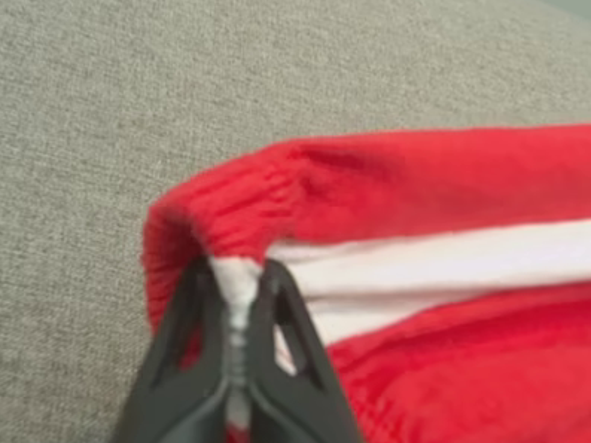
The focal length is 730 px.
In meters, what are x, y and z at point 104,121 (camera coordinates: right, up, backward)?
(-0.053, 0.028, -0.198)

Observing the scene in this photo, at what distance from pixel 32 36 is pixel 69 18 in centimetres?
1.6

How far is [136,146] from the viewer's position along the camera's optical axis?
19.7 centimetres

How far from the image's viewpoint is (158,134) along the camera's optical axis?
0.203 m

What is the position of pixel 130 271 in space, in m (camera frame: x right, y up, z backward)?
(-0.040, -0.012, -0.171)

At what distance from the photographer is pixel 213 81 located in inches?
9.01

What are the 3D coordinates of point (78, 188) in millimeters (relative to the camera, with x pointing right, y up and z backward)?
(-55, 8, -180)

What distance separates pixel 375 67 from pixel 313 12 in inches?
1.33

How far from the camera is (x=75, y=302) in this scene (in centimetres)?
16.0

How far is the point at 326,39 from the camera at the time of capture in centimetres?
27.3

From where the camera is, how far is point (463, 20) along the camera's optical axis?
1.077ft

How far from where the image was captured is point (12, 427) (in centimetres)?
13.8

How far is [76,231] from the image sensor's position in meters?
0.172

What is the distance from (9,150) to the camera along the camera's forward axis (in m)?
0.178
